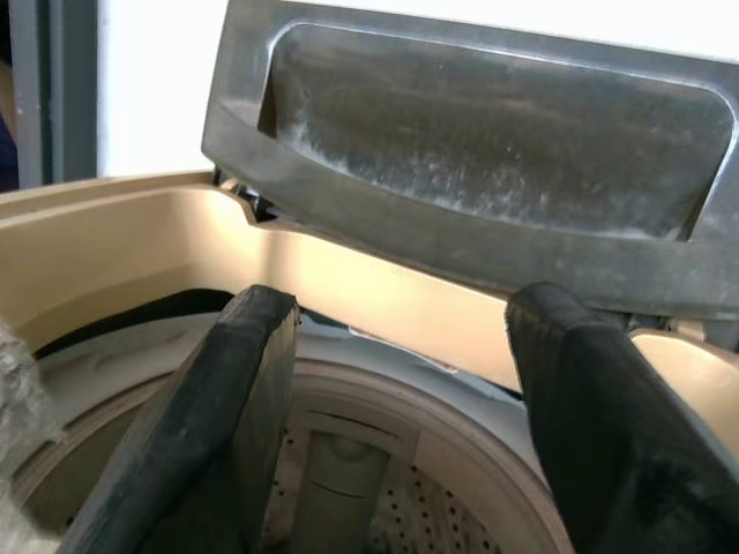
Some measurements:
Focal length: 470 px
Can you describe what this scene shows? The view looks down into an open top-loading washing machine with a gold-beige rim and a perforated drum. A raised grey lid with a recessed panel stands behind the opening. Two dark gripper fingers reach in from the bottom, and something pale and fuzzy shows at the left edge.
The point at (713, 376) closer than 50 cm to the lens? Yes.
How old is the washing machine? The photo doesn't show how old the washing machine is, so I can't tell.
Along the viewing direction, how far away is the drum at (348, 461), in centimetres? 40.0 cm.
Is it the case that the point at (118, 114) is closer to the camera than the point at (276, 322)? No.
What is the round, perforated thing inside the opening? It is the drum of a top-loading washing machine.
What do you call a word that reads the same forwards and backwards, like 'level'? A word like that is called a palindrome.
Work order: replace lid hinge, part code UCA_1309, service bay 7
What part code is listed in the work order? The part code listed is UCA_1309.
